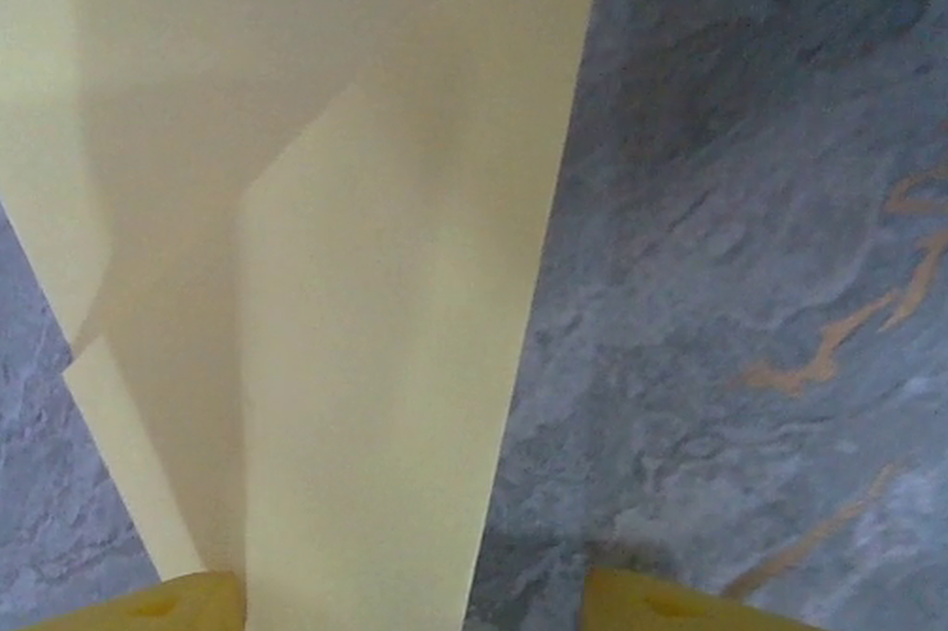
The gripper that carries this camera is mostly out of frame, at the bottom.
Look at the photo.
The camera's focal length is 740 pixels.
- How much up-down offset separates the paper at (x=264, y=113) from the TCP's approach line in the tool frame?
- up 5.5cm
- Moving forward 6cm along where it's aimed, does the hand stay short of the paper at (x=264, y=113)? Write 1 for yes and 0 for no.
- 0
